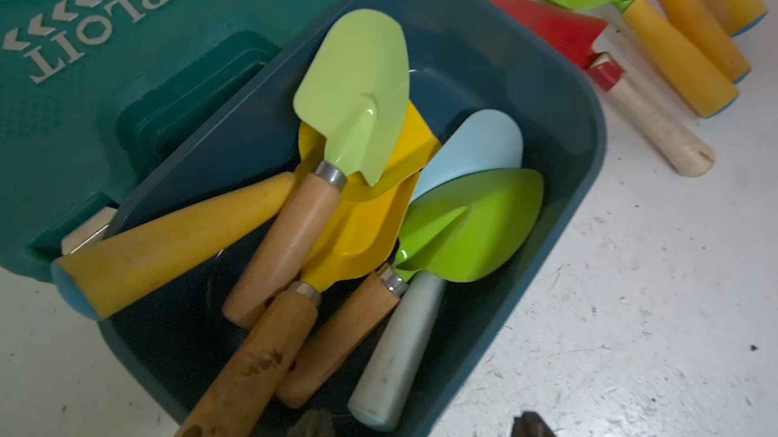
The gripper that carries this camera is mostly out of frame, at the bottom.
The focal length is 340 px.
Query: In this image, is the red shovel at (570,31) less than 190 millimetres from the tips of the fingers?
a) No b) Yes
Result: a
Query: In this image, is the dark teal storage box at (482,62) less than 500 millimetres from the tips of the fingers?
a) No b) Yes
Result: b
